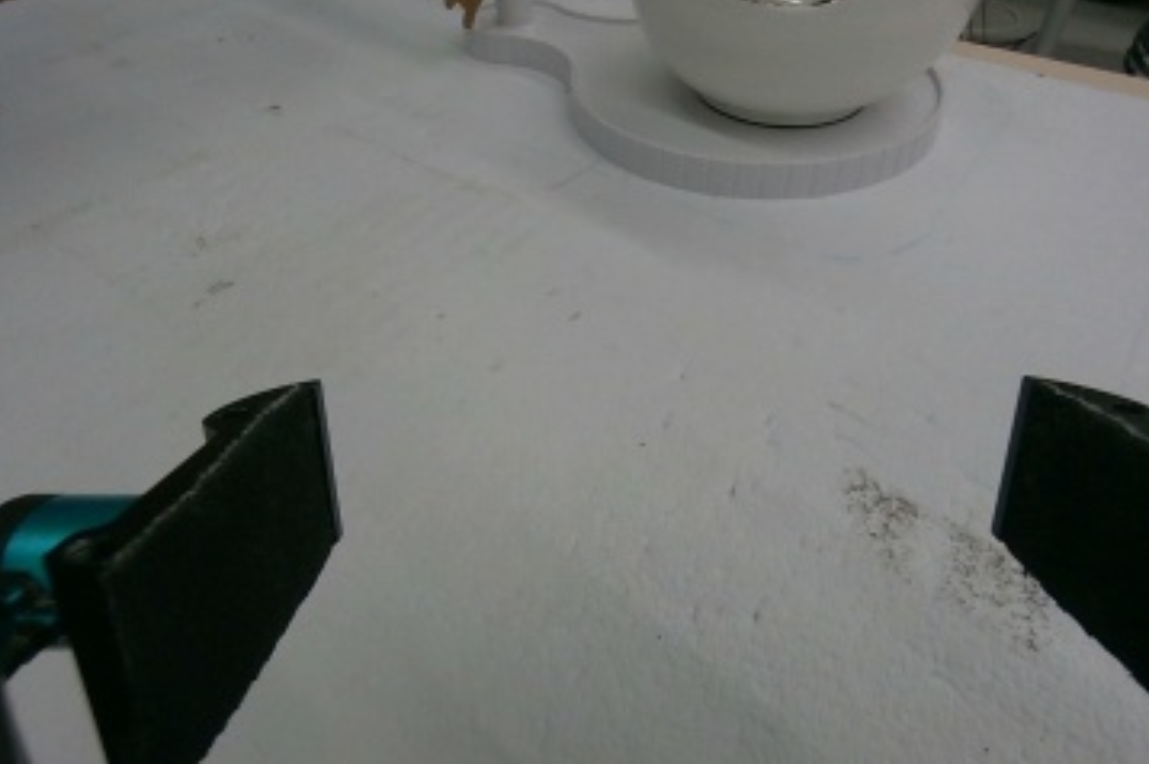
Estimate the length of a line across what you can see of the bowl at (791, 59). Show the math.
Actual span ≈ 10.1 cm
Edge pixels: (662, 59), (935, 59)
Span in the image = 935 - 662 = 273 px
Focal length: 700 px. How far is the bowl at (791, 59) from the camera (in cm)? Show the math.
Depth = focal length · actual span / span in the image = 700 · 10.1 / 273 = 25.9 cm
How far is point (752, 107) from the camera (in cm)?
27.6
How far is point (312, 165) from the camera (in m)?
0.30
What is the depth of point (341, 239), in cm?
26.2
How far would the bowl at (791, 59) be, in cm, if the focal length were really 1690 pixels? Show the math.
Depth = focal length · actual span / span in the image = 1690 · 10.1 / 273 = 62.5 cm
